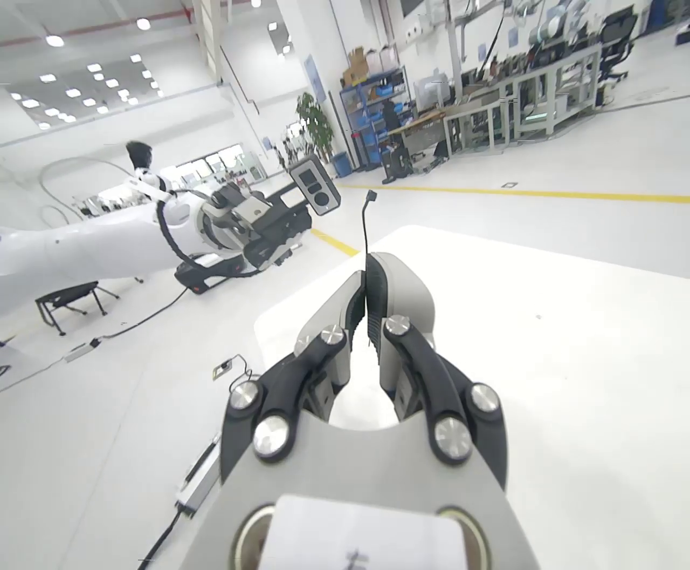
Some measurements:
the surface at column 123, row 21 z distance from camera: 476.6 centimeters
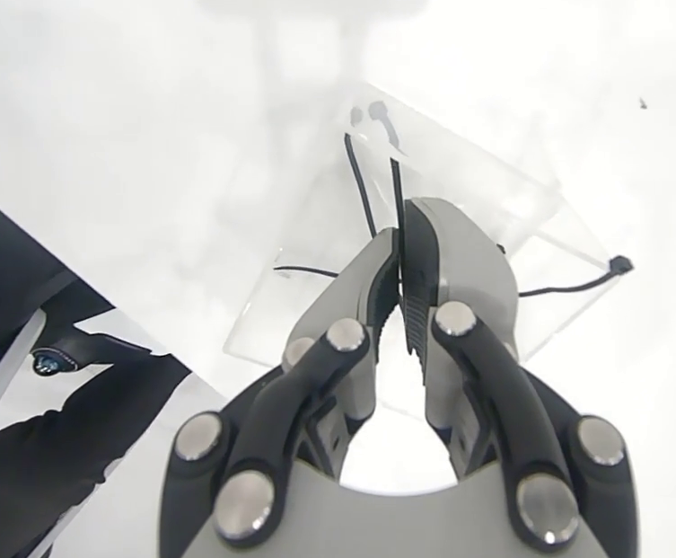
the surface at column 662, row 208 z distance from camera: 13.3 centimeters
